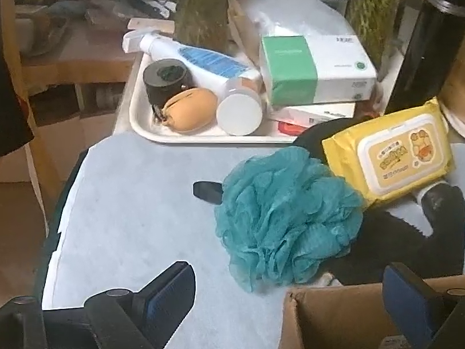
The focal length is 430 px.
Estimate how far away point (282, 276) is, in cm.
34.3
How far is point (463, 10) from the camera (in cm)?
43.6
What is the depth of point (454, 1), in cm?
42.8
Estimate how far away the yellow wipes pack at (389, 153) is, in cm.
44.1
